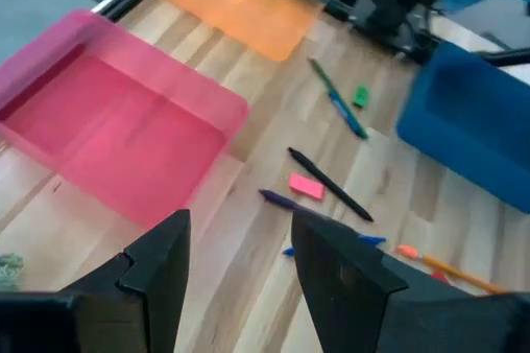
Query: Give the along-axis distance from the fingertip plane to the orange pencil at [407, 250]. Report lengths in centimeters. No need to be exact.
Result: about 27cm
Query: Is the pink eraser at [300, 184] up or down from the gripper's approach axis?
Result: down
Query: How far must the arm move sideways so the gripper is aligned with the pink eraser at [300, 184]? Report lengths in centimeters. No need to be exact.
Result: 10cm to the right
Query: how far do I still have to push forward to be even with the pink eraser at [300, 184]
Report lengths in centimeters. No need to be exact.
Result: about 32cm
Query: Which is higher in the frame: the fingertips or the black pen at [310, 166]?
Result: the black pen at [310, 166]
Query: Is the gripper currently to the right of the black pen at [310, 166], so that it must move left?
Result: no
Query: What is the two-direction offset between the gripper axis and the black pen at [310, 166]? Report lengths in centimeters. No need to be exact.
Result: 12cm to the right, 10cm down
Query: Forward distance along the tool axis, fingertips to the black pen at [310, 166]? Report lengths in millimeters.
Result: about 338mm
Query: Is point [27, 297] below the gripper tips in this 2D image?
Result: yes
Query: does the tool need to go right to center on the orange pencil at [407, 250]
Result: yes
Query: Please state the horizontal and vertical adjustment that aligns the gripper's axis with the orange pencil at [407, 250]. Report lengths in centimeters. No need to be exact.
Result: 23cm to the right, 19cm down
